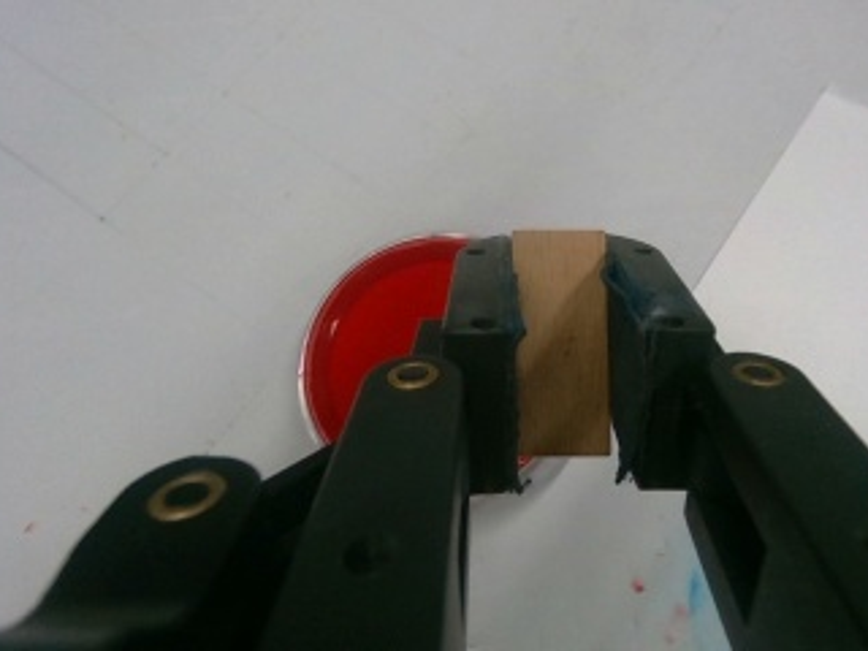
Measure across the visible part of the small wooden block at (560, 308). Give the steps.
Actual size ≈ 3.8 cm
Edges: (558, 230), (565, 453)
Size in the image = √((565 − 558)² + (453 − 230)²) = 223 px
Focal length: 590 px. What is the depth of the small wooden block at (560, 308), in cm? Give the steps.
Depth = focal length × actual size / size in the image = 590 × 3.8 / 223 = 10.1 cm
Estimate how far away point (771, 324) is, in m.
0.182
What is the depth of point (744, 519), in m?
0.074
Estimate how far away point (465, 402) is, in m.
0.078
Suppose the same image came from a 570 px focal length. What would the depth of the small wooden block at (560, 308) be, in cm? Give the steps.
Depth = focal length × actual size / size in the image = 570 × 3.8 / 223 = 9.7 cm
